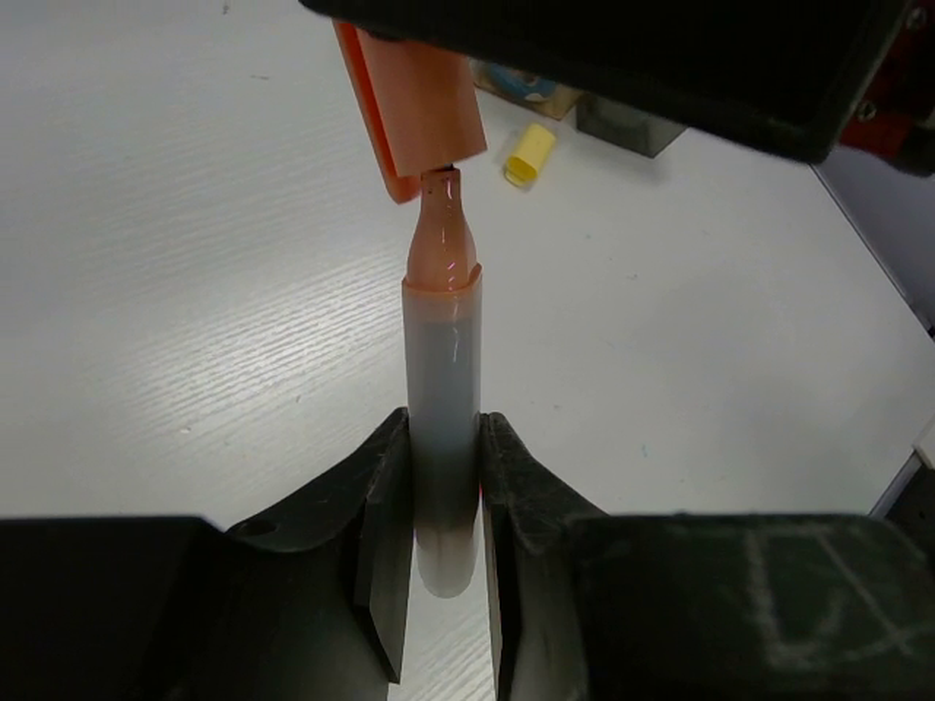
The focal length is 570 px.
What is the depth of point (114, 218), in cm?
27.2
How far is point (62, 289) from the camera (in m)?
0.253
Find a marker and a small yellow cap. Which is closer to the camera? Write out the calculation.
Marker: pixel (443, 270), depth: about 10.0 cm
Small yellow cap: pixel (528, 159), depth: about 37.3 cm
Depths: 10.0 < 37.3
Answer: marker
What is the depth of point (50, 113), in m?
0.277
